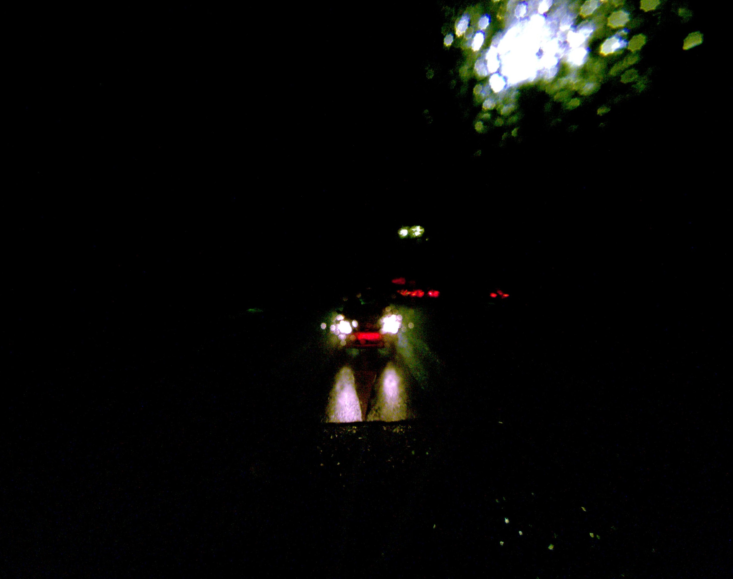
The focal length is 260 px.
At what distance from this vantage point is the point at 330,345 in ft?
26.2

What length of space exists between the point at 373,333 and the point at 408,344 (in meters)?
1.98

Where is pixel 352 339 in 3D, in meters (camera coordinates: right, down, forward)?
(-0.38, 1.13, 6.19)

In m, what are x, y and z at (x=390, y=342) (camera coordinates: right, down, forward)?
(0.58, 1.29, 6.61)

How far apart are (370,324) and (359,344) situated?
1.81 feet

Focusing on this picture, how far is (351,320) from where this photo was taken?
6679 mm

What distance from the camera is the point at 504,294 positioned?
2658 cm

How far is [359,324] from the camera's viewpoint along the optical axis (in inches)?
249

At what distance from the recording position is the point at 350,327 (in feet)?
21.1

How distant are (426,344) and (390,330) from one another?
1760 mm

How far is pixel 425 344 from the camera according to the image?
25.8 ft

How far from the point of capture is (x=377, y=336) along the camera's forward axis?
6.36m

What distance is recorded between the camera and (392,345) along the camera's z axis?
6565 millimetres

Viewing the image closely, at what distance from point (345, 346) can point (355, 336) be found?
1.18 feet

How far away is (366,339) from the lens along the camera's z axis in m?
6.18

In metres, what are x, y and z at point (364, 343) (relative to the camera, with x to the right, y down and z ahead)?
(-0.08, 1.26, 6.29)
